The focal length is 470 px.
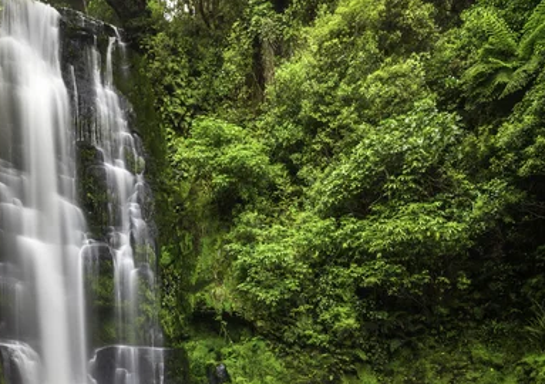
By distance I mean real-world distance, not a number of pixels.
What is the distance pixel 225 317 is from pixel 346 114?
23.3ft

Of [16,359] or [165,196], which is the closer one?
[16,359]

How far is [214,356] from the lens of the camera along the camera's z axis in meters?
13.2

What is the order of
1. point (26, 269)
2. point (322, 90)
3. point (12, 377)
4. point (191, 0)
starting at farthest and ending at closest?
point (191, 0) > point (322, 90) > point (26, 269) > point (12, 377)

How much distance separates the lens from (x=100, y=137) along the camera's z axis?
1767 centimetres

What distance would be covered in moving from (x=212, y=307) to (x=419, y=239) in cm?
662

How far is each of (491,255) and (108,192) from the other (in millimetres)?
12074

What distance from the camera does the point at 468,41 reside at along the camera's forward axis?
13.9 metres

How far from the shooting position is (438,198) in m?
11.2

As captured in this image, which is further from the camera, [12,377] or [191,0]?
[191,0]

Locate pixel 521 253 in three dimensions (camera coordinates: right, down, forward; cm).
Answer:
(552, 141, 1130)

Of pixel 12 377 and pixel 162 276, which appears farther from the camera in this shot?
pixel 162 276

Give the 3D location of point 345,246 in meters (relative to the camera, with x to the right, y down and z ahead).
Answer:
(1.68, 1.31, 11.44)

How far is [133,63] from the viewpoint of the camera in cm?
2094

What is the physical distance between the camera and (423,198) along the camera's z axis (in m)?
11.8

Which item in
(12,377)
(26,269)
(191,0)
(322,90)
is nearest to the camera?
(12,377)

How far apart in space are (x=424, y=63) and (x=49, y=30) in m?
14.2

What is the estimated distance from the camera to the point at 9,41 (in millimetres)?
16700

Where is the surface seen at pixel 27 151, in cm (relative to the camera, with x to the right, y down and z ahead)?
(-839, -140, 1520)

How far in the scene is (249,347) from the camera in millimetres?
12888

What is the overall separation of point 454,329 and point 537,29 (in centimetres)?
685

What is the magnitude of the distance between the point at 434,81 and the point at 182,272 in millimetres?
9873

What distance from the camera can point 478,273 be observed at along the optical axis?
11681 millimetres
